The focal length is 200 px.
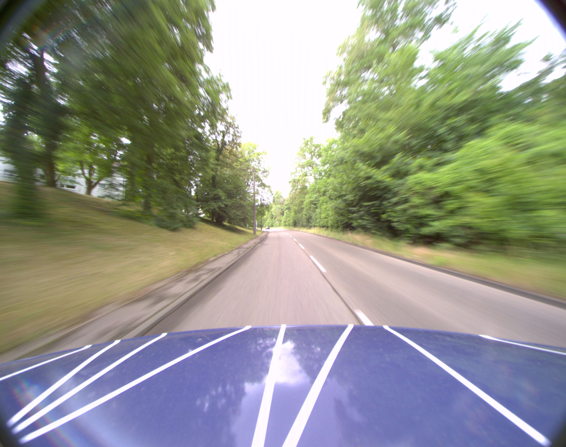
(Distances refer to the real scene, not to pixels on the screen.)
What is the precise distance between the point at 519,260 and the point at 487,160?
13.5ft

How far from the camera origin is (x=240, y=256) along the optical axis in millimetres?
10442

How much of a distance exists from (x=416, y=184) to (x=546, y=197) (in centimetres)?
335

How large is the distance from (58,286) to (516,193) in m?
10.9

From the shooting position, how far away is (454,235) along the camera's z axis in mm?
7128

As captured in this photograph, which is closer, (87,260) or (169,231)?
(87,260)

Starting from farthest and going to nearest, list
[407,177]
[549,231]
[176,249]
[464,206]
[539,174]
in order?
[407,177] > [176,249] > [464,206] > [539,174] > [549,231]

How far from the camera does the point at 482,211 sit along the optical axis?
5.77 meters

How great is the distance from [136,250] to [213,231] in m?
10.1

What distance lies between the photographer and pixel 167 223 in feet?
41.9

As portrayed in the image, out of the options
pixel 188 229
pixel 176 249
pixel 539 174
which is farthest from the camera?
pixel 188 229

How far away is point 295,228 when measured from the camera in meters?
52.8

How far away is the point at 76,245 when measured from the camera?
5794 millimetres

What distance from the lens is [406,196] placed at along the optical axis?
28.5 feet

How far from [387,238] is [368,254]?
2.60 m

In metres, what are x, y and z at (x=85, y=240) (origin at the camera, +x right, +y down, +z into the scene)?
(-6.28, 0.47, 6.28)

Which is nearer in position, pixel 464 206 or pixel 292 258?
pixel 464 206

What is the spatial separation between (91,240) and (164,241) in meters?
2.74

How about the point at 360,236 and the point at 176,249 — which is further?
the point at 360,236

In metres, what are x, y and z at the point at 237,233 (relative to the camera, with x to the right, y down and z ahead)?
(-5.35, 0.86, 22.69)

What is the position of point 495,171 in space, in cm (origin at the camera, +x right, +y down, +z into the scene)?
(722, -185, 680)

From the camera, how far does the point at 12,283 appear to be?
3674mm

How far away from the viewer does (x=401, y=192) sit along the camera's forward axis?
363 inches
